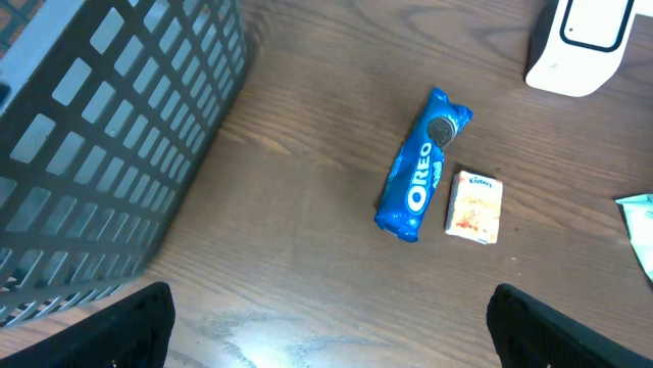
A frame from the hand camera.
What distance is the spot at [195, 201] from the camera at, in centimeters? ~40.7 cm.
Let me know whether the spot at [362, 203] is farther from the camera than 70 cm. No.
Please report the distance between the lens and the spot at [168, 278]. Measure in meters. ~0.383 m.
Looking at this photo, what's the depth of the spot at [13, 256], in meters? ~0.187 m.
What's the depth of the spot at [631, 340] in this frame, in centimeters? ~36.5 cm.
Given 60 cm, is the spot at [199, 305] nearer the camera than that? Yes.
